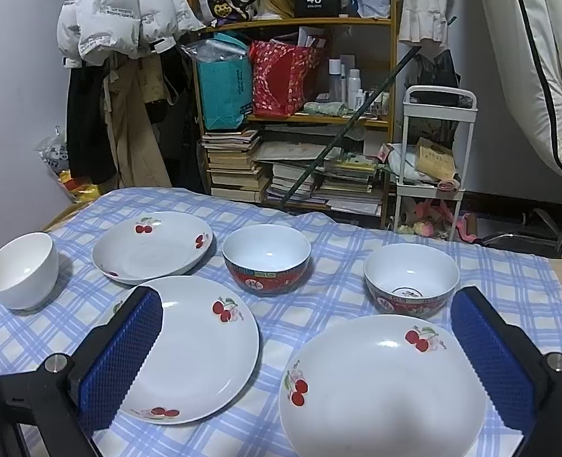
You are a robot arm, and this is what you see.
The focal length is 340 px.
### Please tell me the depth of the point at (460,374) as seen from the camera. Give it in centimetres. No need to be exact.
Around 28 cm.

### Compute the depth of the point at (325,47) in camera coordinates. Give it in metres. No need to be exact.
I'd say 1.05 m.

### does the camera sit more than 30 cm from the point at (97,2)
yep

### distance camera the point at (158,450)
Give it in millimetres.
About 249 mm.

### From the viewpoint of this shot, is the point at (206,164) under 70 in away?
yep

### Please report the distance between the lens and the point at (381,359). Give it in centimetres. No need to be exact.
Maybe 33 cm.

